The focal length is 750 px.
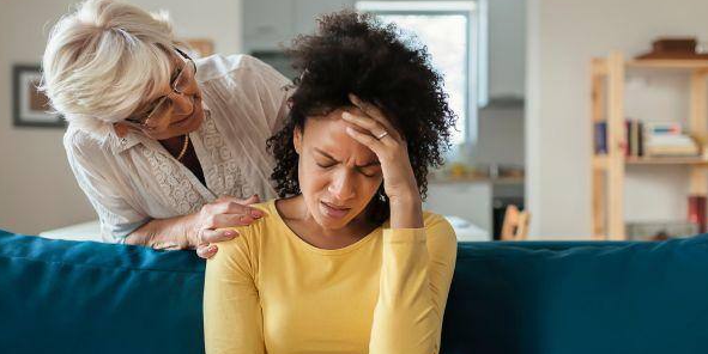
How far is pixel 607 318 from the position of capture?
1.27 metres

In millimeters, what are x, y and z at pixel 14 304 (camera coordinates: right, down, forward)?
(-586, 220, 1286)

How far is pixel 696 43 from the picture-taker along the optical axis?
15.3 feet

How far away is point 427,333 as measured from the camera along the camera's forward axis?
117cm

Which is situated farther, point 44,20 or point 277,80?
point 44,20

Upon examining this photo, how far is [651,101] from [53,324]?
4525mm

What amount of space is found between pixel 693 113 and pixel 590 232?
3.38ft

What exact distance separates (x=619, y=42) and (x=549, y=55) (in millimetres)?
465

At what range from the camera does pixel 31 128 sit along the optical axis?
4694 mm

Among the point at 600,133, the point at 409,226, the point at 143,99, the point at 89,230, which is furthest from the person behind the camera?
the point at 600,133

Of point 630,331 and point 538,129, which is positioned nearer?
point 630,331

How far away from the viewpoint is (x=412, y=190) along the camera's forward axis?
1.19 metres

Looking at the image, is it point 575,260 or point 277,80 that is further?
point 277,80

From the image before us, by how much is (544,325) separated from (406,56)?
51cm

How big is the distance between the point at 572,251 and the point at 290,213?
51 cm

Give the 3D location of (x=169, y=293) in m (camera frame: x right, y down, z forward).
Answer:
(-0.32, 0.20, 1.31)

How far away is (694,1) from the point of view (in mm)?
4952

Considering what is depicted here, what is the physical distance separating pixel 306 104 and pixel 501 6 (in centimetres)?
564

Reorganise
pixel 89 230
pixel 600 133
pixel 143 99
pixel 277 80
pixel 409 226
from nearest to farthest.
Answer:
pixel 409 226
pixel 143 99
pixel 277 80
pixel 89 230
pixel 600 133

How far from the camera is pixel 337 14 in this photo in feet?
4.25

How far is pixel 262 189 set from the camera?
1.73m

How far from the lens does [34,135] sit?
4.71 metres

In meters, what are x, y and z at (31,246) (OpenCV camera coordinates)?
(-0.59, 0.13, 1.36)
